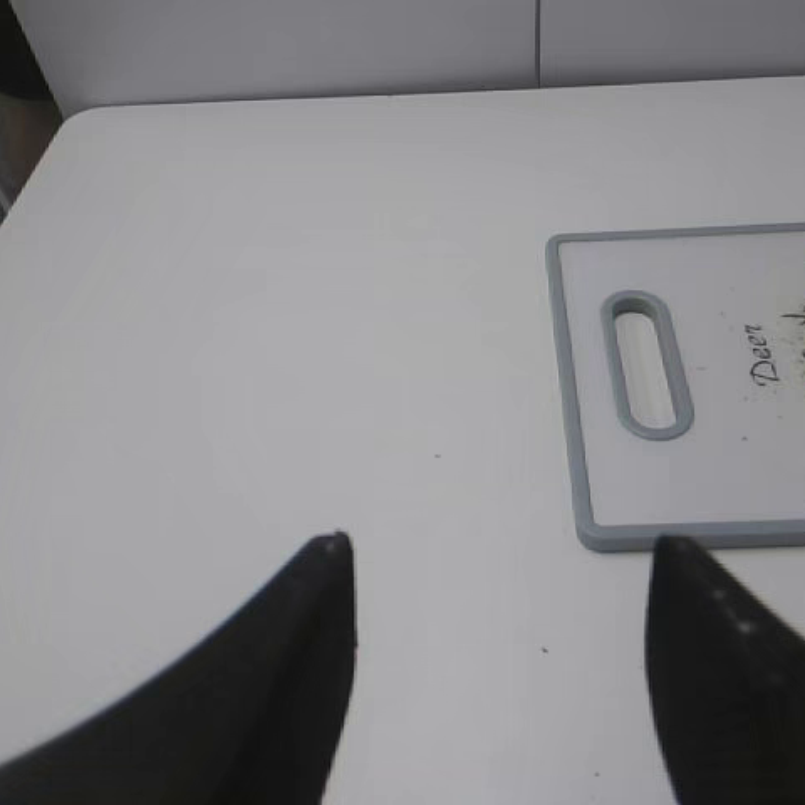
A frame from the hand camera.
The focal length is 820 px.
Q: Please report the left/right offset of the handle at pixel (621,302) from the gripper.
A: Right: 76 mm.
Q: How far forward is the handle at pixel (621,302), measured from the fingertips along where the gripper points?
A: 378 mm.
